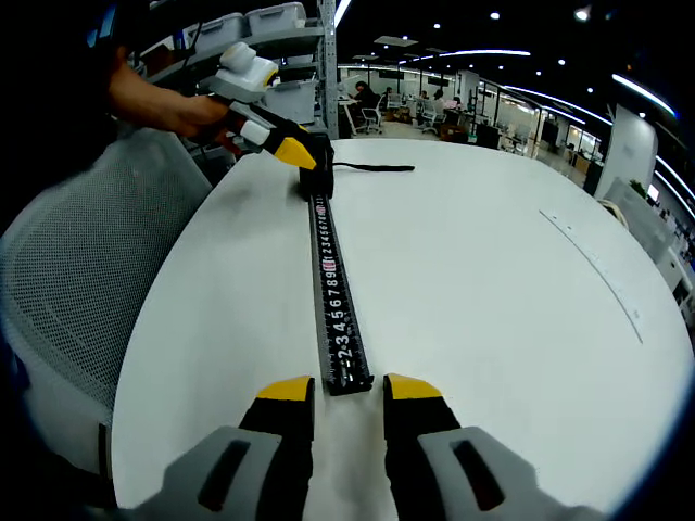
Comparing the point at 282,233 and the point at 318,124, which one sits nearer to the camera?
the point at 282,233

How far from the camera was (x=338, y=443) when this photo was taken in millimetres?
98

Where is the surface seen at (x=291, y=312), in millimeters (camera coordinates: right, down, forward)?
(-45, 33, 166)

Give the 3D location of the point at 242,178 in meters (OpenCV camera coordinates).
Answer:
(-0.213, -0.175, 0.389)

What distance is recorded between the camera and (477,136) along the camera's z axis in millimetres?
3868

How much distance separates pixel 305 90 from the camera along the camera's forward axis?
0.920 m

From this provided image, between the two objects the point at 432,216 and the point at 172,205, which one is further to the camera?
the point at 172,205

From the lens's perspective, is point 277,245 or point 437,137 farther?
point 437,137

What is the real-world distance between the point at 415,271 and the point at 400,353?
7.9 centimetres

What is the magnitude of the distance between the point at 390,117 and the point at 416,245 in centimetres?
624.8

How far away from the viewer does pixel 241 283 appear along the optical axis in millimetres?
187

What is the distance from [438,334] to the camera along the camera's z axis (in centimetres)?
14.8

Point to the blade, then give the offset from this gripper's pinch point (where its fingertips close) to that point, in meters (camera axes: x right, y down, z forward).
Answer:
[328,272], offset (-0.022, -0.058, 0.054)

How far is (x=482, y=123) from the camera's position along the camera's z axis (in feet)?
12.500

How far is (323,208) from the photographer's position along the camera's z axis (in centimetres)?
25.7

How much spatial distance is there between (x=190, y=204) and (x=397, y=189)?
1.188ft

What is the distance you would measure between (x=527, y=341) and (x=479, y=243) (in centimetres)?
12.3

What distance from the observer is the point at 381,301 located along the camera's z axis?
0.172 metres
